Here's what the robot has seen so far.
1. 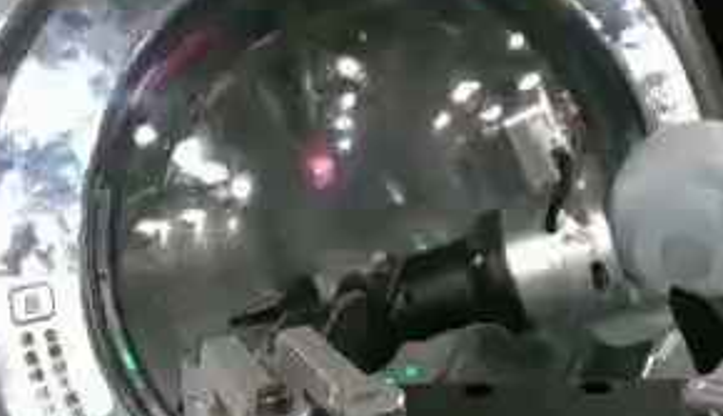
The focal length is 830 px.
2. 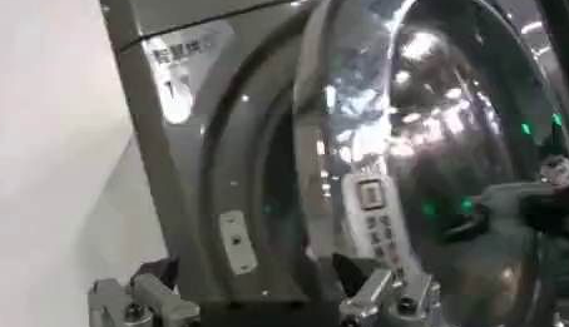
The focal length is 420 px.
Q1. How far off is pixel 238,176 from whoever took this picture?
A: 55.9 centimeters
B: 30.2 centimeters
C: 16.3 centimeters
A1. A

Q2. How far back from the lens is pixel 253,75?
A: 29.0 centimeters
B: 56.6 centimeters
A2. B

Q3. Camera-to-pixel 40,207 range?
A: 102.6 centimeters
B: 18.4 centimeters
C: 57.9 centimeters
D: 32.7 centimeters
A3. A

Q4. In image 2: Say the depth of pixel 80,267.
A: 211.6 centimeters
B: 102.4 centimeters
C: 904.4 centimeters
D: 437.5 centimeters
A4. B

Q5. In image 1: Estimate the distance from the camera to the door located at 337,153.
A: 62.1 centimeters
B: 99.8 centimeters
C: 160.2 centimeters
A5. A

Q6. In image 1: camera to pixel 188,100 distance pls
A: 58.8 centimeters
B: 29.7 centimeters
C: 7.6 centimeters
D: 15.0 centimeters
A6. A

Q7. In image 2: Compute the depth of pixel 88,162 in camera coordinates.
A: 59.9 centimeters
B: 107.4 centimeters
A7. B

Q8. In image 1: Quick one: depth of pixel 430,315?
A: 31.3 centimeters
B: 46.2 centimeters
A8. B

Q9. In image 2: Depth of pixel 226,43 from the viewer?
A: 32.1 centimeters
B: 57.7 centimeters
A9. B

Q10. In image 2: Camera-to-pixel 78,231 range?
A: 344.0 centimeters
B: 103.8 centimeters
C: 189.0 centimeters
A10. B

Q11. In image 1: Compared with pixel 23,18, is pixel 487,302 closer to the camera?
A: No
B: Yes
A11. B

